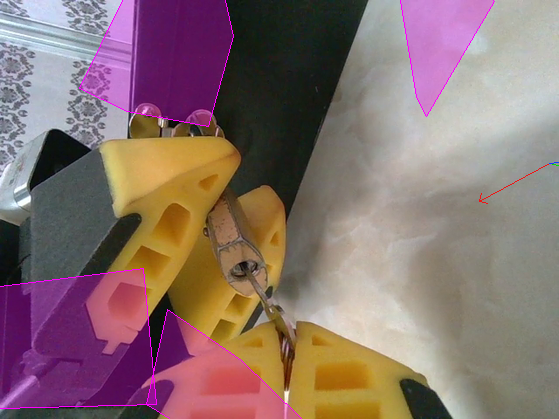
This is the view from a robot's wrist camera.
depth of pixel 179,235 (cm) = 9.8
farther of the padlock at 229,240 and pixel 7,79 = pixel 7,79
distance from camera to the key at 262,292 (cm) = 10.5
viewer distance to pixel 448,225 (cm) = 9.2
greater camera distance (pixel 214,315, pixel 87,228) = pixel 214,315
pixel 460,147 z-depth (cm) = 9.1
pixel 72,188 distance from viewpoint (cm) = 10.1
